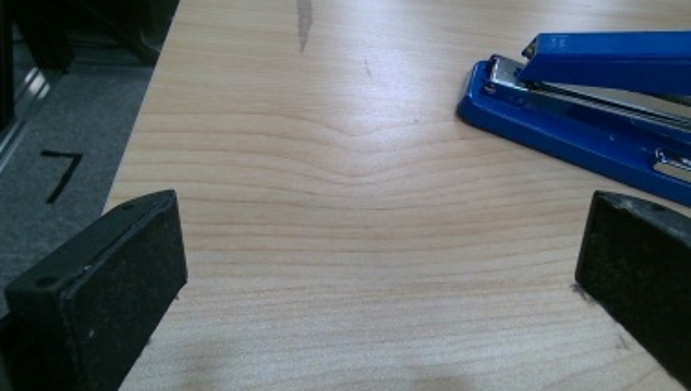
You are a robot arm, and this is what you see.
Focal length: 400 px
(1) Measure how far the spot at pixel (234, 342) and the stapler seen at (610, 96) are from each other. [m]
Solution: Roughly 0.192 m in a straight line.
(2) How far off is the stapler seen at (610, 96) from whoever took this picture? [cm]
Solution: The depth is 18.6 cm.
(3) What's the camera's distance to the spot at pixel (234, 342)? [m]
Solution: Roughly 0.111 m.
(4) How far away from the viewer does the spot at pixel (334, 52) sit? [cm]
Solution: 21.9 cm, roughly.
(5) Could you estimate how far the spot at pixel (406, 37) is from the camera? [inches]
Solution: It's about 9.5 in away.
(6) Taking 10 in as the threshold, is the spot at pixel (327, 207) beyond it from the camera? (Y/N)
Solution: N
